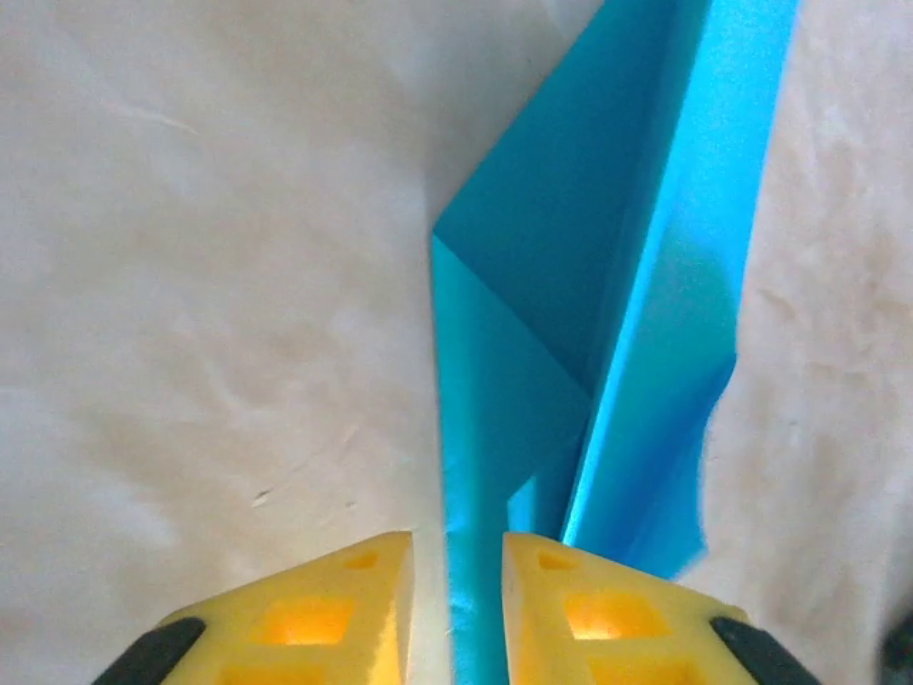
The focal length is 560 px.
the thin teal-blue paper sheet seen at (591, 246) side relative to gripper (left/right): right
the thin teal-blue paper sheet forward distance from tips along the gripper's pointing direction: 2.2 in
